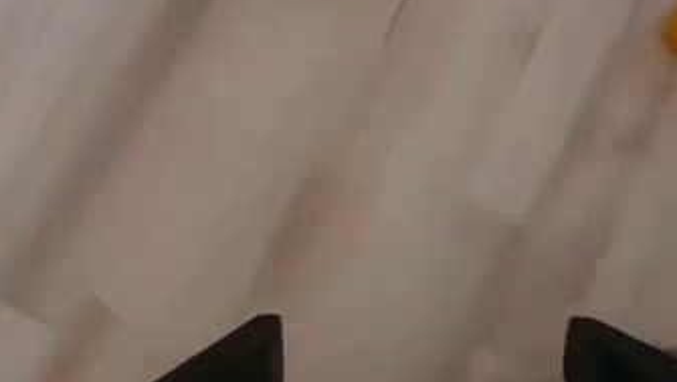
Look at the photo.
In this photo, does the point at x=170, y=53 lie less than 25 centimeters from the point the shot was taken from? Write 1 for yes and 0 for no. 0
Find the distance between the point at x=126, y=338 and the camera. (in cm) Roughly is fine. The point at x=126, y=338 sits about 39 centimeters away.
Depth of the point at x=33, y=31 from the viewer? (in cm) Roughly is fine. It's 44 centimeters away.
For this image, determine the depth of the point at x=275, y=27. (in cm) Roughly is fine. Approximately 44 centimeters.
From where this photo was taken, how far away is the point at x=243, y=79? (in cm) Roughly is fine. Roughly 43 centimeters.
